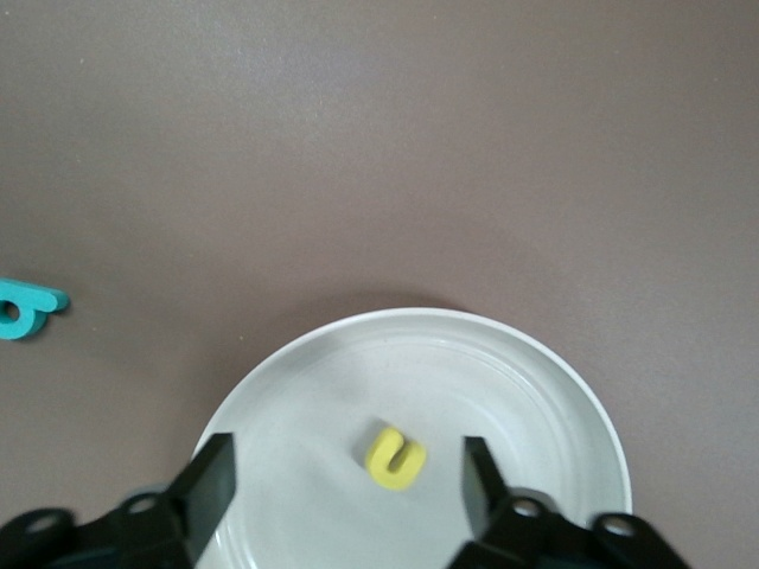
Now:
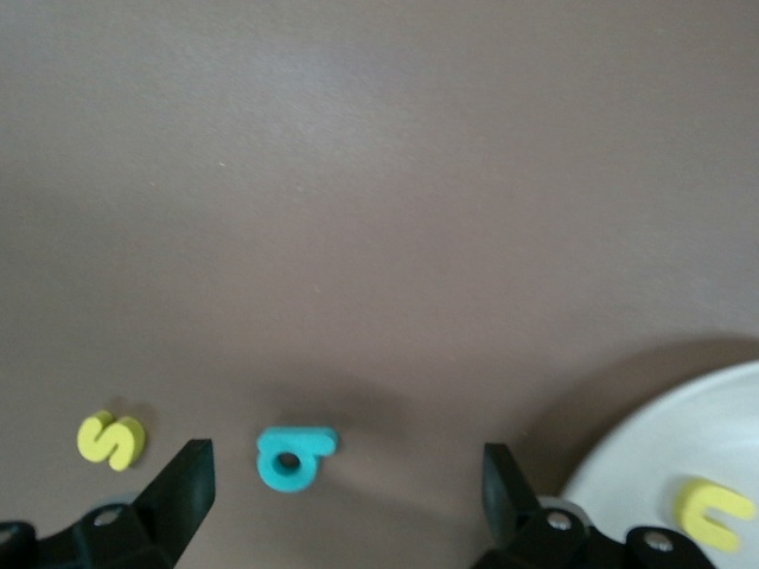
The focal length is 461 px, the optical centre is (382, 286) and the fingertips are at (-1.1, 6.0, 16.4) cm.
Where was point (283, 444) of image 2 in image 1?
[7, 293]
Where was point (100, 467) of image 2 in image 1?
out of view
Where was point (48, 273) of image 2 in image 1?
out of view
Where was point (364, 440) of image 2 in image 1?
[95, 310]
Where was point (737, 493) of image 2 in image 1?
[417, 446]
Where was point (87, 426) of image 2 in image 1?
out of view
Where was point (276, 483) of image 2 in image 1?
out of view
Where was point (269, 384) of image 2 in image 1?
[12, 238]
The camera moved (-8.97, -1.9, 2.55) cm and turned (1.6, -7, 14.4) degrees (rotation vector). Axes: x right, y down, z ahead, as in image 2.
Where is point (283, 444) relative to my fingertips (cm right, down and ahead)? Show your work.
Match in image 1: (7, 293)
Lens distortion: small
With the camera's turn undone = (7, 293) rotated by (-1.6, 7, -14.4) degrees = (105, 384)
Disparity in x = 105 - 283 = -178 px
Pixels from centre = 105 - 382 = -277 px
Depth = (focal length × move right - pixels from centre × move ahead) / disparity = (461 × (-8.97) - (-277) × 2.55) / (-178) = (-4135.17 - (-706.35)) / (-178) = -3428.82 / (-178) = 19.3 cm
Right of the camera = (x - centre x) × depth / focal length = (283 - 382) × 19.3 / 461 = -4.1 cm
Down from the camera = (y - centre y) × depth / focal length = (444 - 286) × 19.3 / 461 = 6.6 cm
From the fingertips = (right, down, depth) - fingertips = (-4.1, 6.6, 19.3) - (-1.1, 6.0, 16.4) = (-3.0, 0.6, 2.9) cm
Would the fingertips close on that exact spot? no
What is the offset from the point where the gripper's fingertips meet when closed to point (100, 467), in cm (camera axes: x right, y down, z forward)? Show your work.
Match in image 1: out of view, so can't triangulate
Depth by eye ≈ 19.9 cm
Right of the camera ≈ -12.4 cm
Down from the camera ≈ 7.9 cm
From the fingertips = (right, down, depth) - fingertips = (-12.4, 7.9, 19.9) - (-1.1, 6.0, 16.4) = (-11.3, 1.9, 3.5) cm
Would the fingertips close on that exact spot? no
